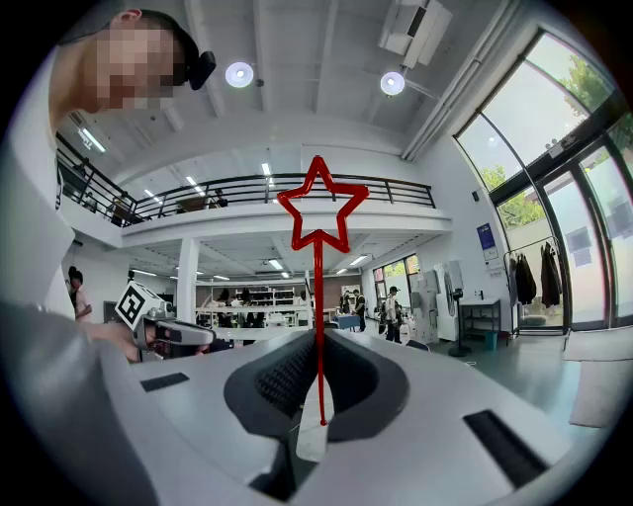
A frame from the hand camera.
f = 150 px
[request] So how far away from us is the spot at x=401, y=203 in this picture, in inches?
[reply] 129.9 inches
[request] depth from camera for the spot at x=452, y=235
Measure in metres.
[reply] 3.011 metres
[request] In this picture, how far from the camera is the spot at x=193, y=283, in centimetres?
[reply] 228.3 centimetres
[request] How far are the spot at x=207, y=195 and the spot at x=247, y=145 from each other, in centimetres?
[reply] 175.9 centimetres
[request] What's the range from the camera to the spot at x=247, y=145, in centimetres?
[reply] 326.3 centimetres
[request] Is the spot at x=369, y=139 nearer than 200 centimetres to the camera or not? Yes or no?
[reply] No
